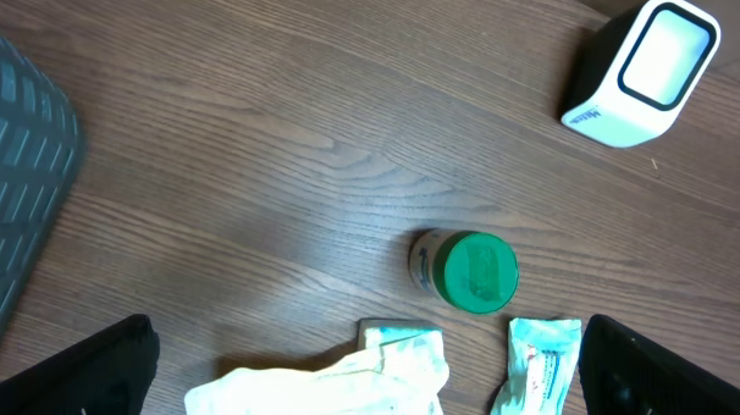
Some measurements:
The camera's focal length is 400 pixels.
Gripper vs the white box-shaped scanner in the camera picture: move up or move down to point straight at it? Use a full sentence.
Answer: Pointing the TCP at the white box-shaped scanner means moving it in the image up.
Along the hand's own axes, what displacement gets it to the grey basket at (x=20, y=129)? Use a full sentence.
Answer: Relative to the gripper's fingertips, the grey basket is positioned 187 mm to the left, 9 mm up and 145 mm forward.
what's the side-to-side gap from the fingers to the white box-shaped scanner
Use a full sentence.
Answer: Measured left/right from the fingertips, the white box-shaped scanner sits 277 mm to the right.
